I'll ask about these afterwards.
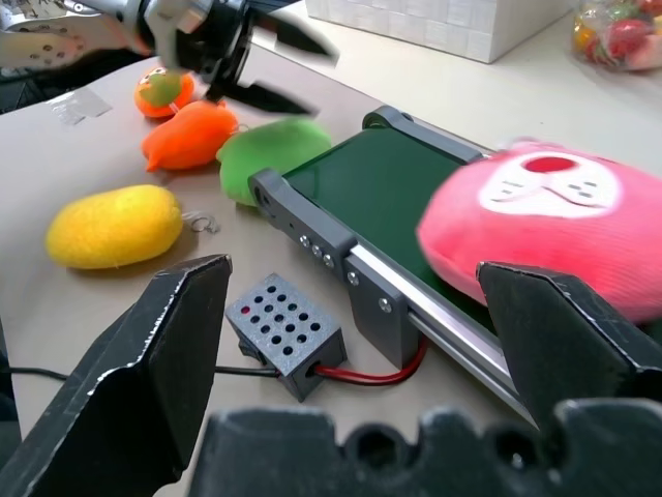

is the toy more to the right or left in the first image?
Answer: left
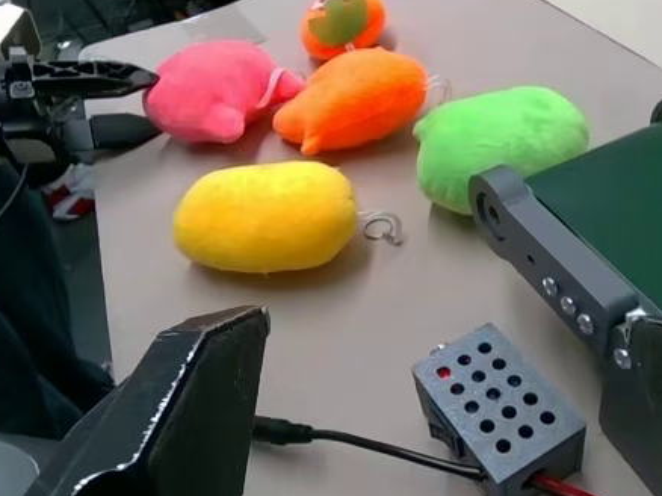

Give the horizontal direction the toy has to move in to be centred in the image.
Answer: left
